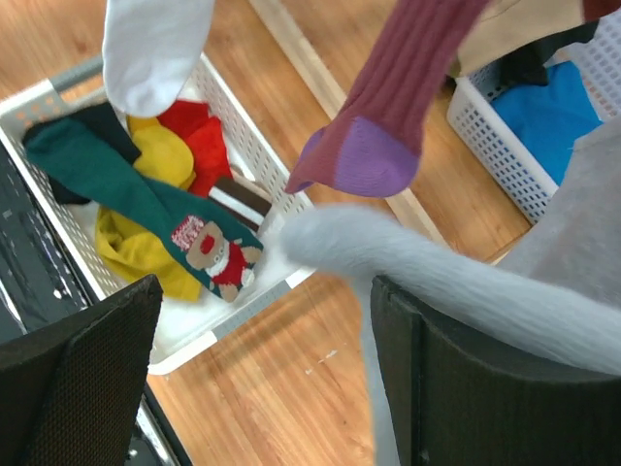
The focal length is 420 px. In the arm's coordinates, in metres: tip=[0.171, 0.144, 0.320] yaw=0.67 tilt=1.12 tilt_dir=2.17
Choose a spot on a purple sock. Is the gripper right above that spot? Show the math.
Purple sock: pixel (390, 116)
Spot straight below the gripper: (240, 316)
Offset right in the picture ≈ 0.059 m
Offset up in the picture ≈ 0.082 m
Picture right, in the arm's axes = (cos(yaw), sin(yaw)) = (cos(0.67), sin(0.67)) = (0.784, 0.621)
Picture up, in the arm's axes = (-sin(yaw), cos(yaw)) = (-0.621, 0.784)
Move = offset right * picture right + offset up * picture up = 0.059 * (0.784, 0.621) + 0.082 * (-0.621, 0.784) = (-0.005, 0.101) m
Goal = tip + move = (0.171, 0.144) + (-0.005, 0.101) = (0.166, 0.245) m
Distance to move = sqrt((-0.005)^2 + 0.101^2) = 0.101 m
Lined up (within 0.02 m)? 0.101 >= 0.02, so no
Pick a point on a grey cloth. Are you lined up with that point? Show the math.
Grey cloth: pixel (614, 242)
Spot straight below the gripper: (240, 316)
Offset right in the picture ≈ 0.119 m
Offset up in the picture ≈ 0.014 m
Picture right, in the arm's axes = (cos(yaw), sin(yaw)) = (cos(0.67), sin(0.67)) = (0.784, 0.621)
Picture up, in the arm's axes = (-sin(yaw), cos(yaw)) = (-0.621, 0.784)
Move = offset right * picture right + offset up * picture up = 0.119 * (0.784, 0.621) + 0.014 * (-0.621, 0.784) = (0.085, 0.085) m
Goal = tip + move = (0.171, 0.144) + (0.085, 0.085) = (0.256, 0.229) m
Distance to move = sqrt(0.085^2 + 0.085^2) = 0.120 m
Lined up (within 0.02 m)? 0.120 >= 0.02, so no
